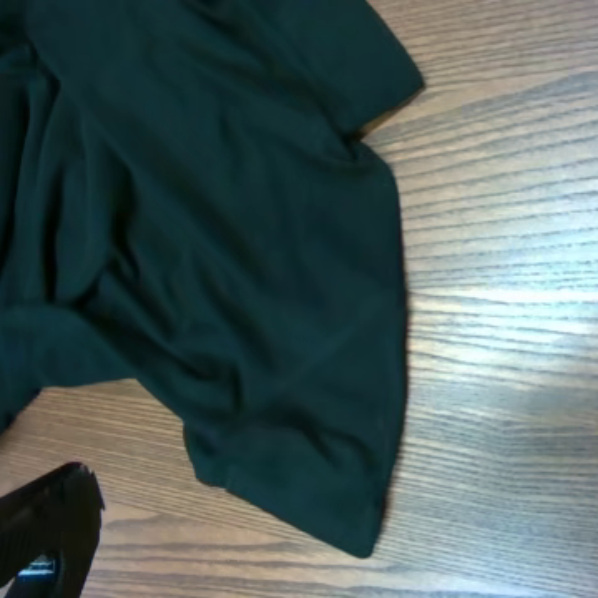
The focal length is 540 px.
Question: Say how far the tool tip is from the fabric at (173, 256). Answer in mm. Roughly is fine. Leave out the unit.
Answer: 320

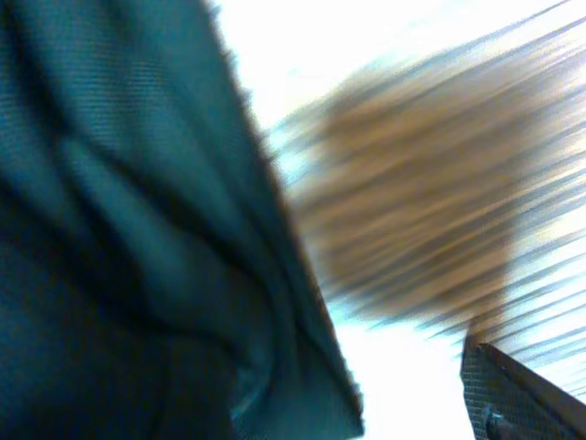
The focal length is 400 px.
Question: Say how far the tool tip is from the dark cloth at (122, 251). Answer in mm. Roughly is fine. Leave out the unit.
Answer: 52

